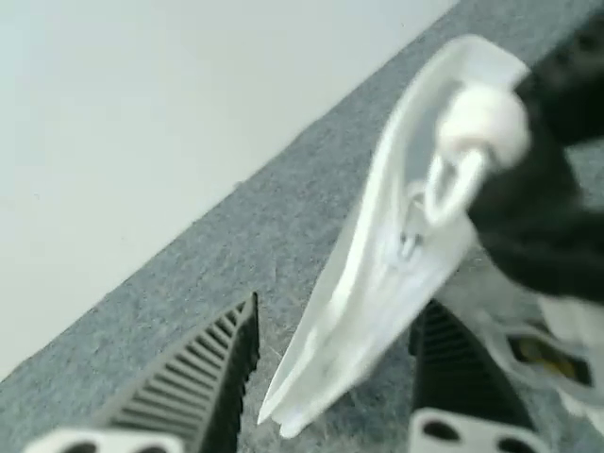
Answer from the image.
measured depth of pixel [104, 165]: 41.3 centimetres
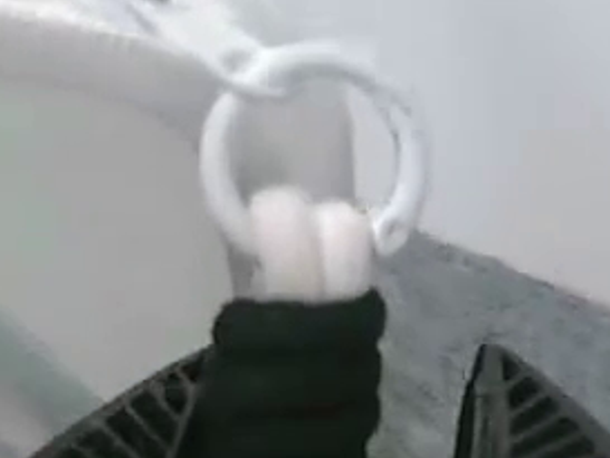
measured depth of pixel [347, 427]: 11.2 centimetres
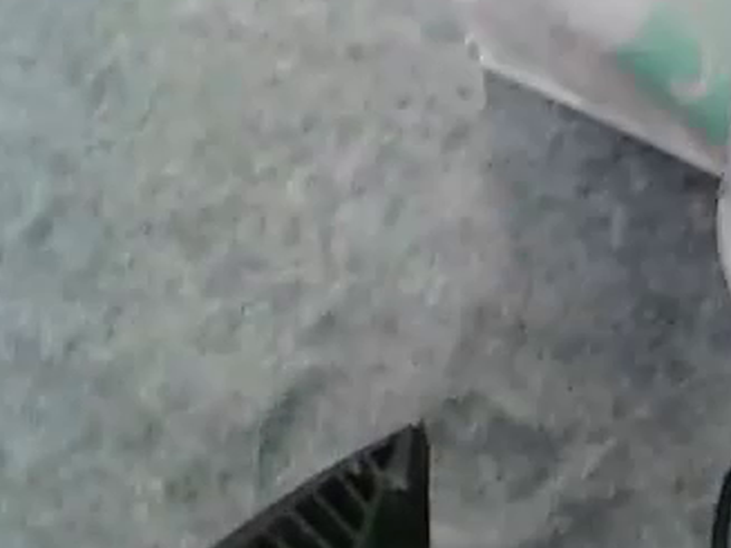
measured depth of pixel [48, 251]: 31.7 centimetres
